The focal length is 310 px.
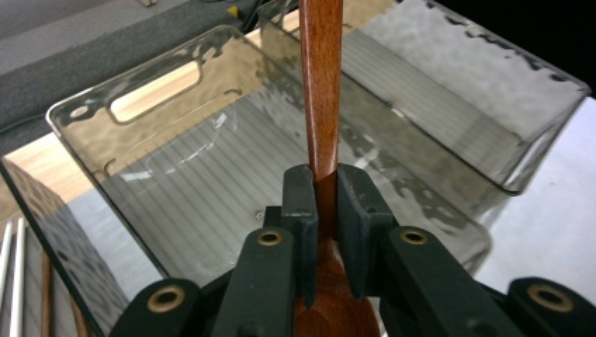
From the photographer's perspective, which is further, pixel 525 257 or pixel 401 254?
pixel 525 257

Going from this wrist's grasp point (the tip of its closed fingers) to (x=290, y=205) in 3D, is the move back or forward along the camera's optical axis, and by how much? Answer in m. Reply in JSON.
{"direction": "back", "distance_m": 0.034}

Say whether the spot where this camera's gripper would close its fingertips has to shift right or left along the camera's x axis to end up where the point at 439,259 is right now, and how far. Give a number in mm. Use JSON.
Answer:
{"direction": "right", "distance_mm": 19}

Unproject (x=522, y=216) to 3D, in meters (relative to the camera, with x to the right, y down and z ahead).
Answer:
(0.206, 0.044, 0.277)

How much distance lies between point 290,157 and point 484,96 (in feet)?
0.72

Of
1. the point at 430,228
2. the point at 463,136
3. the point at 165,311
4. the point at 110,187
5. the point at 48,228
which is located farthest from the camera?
the point at 463,136

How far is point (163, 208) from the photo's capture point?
0.815 ft

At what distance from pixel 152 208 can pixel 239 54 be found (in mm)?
154

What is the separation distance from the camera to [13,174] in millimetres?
185

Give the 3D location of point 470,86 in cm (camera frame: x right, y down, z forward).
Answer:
(18.7, -9.0, 32.9)

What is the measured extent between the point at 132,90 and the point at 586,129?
463 mm

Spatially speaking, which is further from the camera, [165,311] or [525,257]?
[525,257]

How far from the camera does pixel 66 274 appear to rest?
0.503ft

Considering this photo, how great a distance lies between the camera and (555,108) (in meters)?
0.28

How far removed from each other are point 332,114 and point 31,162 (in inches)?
12.03

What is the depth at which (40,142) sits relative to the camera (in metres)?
0.28

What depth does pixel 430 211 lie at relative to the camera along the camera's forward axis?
0.679ft

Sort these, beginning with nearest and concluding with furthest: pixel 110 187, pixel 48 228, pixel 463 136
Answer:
pixel 48 228 < pixel 110 187 < pixel 463 136

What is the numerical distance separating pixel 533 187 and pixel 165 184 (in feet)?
1.13

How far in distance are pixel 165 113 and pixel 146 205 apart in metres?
0.09

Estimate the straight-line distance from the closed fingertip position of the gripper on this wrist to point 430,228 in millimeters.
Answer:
139

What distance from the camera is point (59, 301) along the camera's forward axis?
0.21 meters

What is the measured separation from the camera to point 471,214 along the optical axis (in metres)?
0.23

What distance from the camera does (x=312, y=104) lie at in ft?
0.29

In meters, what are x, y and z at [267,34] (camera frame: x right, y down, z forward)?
(-0.028, -0.124, 0.281)

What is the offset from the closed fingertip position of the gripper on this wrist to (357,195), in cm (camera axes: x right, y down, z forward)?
(0.7, 0.0, -3.1)

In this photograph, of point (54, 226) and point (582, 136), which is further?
point (582, 136)
